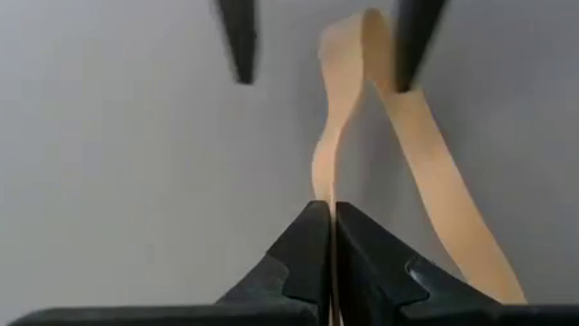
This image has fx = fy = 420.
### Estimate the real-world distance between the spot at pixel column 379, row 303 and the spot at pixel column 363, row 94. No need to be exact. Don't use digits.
Twelve centimetres.

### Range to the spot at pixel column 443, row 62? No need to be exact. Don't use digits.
Eighteen centimetres.

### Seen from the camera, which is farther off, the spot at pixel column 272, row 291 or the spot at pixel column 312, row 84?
The spot at pixel column 312, row 84.

